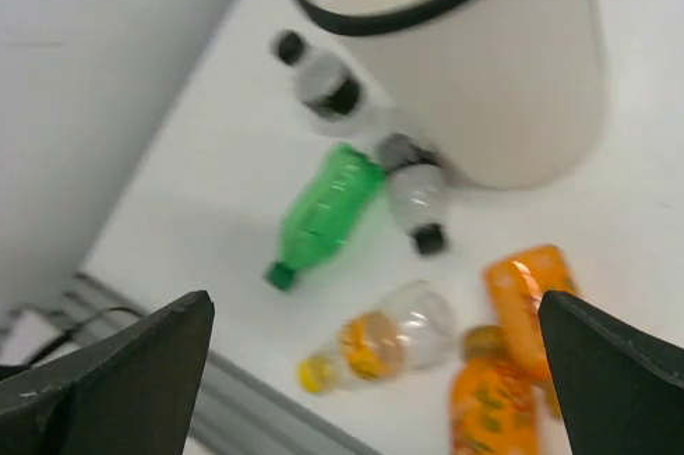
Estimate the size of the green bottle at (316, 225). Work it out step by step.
Actual size ~ 15.6 cm
Endpoints: (277, 286), (363, 154)
Size in pixels = sqrt((363 - 277)**2 + (286 - 154)**2) = 158 px
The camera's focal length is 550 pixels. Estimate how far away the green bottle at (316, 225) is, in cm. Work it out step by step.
Depth = focal length * actual size / size in pixels = 550 * 15.6 / 158 = 54.3 cm
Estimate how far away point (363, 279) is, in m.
0.535
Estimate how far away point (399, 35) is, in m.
0.320
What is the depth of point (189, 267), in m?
0.667
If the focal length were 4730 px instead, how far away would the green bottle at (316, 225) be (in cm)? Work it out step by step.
Depth = focal length * actual size / size in pixels = 4730 * 15.6 / 158 = 467.0 cm
